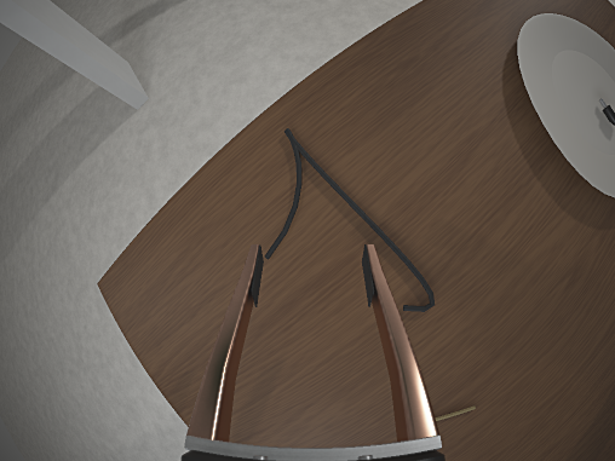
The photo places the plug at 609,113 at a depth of 16 centimetres.
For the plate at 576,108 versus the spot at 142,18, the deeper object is the spot at 142,18.
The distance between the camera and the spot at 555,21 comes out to 18 centimetres.
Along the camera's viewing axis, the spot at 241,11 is 107 centimetres out.
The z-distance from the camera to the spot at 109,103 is 118 centimetres.
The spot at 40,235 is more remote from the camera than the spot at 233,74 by 20 centimetres.
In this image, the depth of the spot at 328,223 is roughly 22 centimetres.
